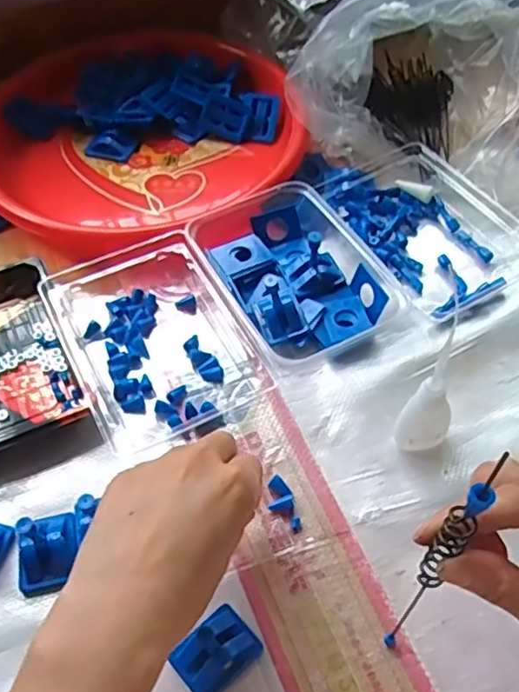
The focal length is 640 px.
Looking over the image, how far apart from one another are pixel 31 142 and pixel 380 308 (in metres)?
0.388

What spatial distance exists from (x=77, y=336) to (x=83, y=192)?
17.0 cm

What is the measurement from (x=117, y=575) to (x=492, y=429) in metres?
0.273

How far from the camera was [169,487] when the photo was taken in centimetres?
30.3

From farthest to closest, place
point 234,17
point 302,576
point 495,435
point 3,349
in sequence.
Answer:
point 234,17 > point 3,349 > point 495,435 > point 302,576

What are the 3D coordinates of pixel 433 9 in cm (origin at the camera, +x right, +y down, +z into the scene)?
(14.6, -28.1, 55.0)

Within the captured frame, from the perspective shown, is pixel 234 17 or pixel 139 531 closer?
pixel 139 531

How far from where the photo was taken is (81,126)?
0.653m

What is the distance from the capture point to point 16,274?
520mm

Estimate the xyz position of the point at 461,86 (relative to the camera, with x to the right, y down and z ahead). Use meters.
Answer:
(0.192, -0.246, 0.620)

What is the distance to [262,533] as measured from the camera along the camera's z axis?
391 millimetres

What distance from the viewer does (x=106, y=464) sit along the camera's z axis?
424 millimetres

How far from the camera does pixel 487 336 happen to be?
18.67 inches

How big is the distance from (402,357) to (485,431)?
0.080 m

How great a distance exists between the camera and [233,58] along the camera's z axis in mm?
668

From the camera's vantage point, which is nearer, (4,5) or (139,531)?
(139,531)

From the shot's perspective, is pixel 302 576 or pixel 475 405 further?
pixel 475 405

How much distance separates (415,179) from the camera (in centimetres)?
57.1

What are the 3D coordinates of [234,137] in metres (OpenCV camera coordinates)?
(-0.024, -0.200, 0.633)

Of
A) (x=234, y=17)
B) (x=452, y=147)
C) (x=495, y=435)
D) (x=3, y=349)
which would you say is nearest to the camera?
(x=495, y=435)

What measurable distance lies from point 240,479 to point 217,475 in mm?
11

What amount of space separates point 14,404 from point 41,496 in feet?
0.261

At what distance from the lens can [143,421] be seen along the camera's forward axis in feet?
1.467
